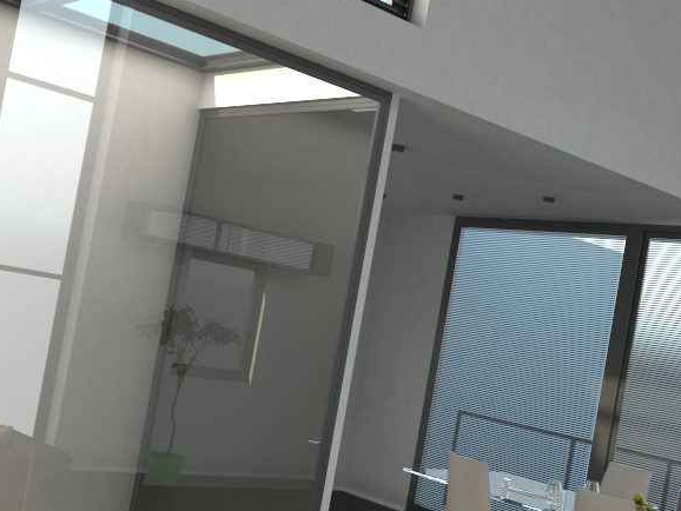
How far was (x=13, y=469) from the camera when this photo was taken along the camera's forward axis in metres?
4.06

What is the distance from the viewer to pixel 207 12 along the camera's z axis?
434cm

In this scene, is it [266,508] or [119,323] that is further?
[266,508]

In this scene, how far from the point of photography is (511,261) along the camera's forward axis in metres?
8.79

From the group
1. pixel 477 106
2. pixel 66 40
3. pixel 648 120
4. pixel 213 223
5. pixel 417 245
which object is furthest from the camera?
pixel 417 245

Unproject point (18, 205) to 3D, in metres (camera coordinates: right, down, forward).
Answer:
(-1.19, -0.18, 4.02)

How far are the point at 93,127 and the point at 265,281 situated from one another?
3.35ft

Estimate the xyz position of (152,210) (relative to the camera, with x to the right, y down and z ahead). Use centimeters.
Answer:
(-76, -18, 436)

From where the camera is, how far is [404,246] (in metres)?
9.86

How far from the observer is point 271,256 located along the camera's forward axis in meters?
4.73

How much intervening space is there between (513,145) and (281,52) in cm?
167

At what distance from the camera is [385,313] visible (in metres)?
9.90

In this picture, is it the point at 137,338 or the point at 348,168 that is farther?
the point at 348,168

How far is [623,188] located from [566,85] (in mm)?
1106

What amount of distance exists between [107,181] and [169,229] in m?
0.33

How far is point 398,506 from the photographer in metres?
9.28

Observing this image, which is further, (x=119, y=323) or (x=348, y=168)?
(x=348, y=168)

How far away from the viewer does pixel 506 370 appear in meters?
8.63

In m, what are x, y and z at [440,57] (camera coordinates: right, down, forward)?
(0.48, -0.96, 5.09)

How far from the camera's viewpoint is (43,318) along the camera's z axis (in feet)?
13.4

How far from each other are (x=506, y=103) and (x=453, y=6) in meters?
0.59

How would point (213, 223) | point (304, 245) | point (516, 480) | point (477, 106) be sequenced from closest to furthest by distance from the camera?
point (213, 223) < point (304, 245) < point (477, 106) < point (516, 480)

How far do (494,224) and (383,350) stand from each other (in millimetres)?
1697
